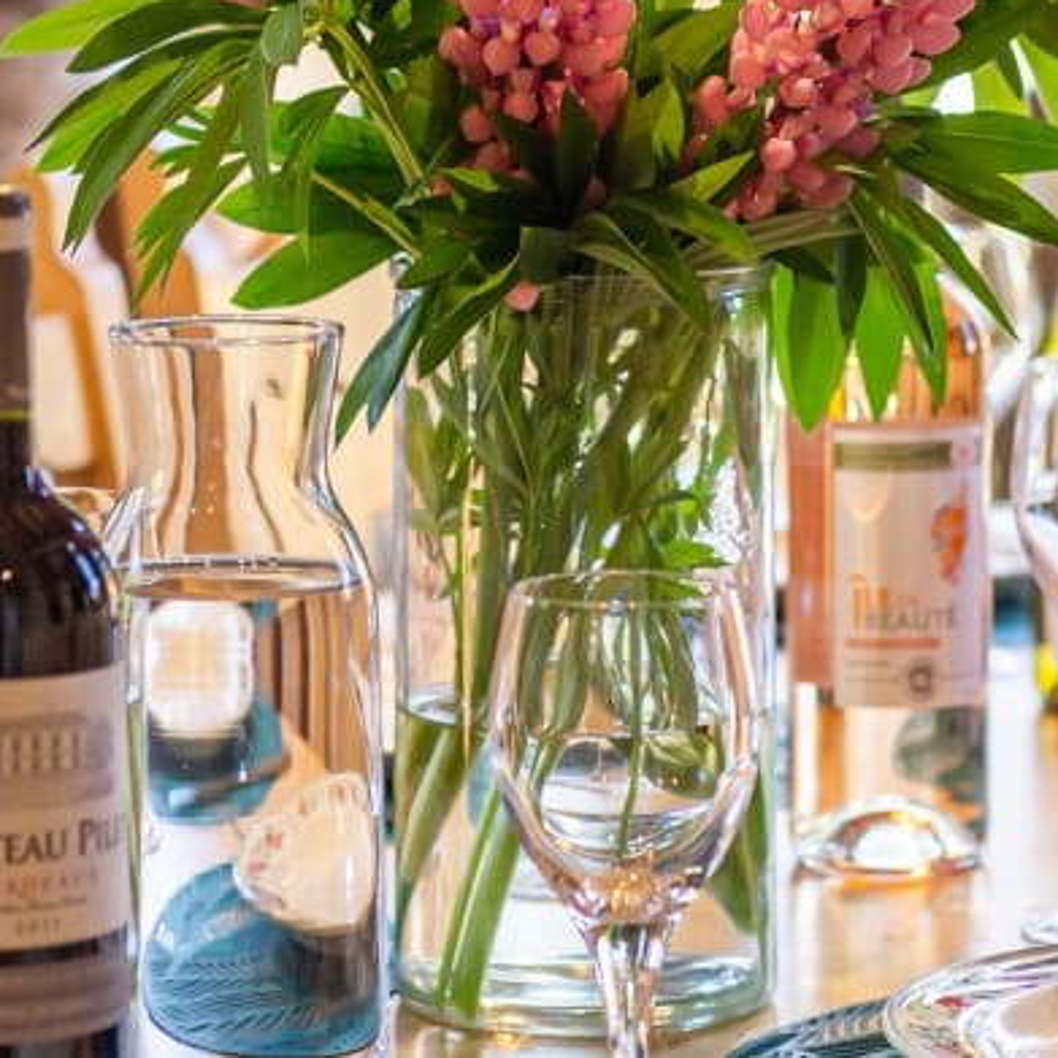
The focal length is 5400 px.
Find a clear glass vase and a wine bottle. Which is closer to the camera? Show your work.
Clear glass vase: pixel (569, 499), depth: about 179.3 cm
Wine bottle: pixel (891, 618), depth: about 202.8 cm
Comparison: 179.3 < 202.8
Answer: clear glass vase
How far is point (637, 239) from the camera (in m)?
1.780
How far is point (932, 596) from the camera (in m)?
2.030
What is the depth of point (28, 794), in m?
1.572
